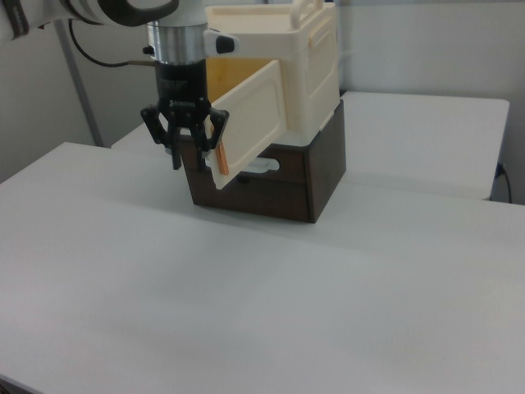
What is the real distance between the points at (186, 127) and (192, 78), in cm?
8.5
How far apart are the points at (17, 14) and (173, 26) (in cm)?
19.3
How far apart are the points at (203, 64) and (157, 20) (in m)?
0.091
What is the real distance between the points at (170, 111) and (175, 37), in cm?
11.9
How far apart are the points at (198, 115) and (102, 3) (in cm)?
21.8
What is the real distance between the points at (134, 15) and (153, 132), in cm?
21.6
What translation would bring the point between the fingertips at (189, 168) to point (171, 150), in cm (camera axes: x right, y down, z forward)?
-2.5, -2.8, -2.0
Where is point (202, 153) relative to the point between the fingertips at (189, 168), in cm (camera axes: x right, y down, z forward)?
2.5, -2.3, -2.6
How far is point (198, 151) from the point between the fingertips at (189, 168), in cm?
4.4
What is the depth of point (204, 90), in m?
0.749
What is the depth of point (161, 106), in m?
0.769
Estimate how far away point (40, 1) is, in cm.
64.1
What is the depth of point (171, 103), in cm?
76.3
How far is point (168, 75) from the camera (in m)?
0.717
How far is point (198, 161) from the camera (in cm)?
79.9
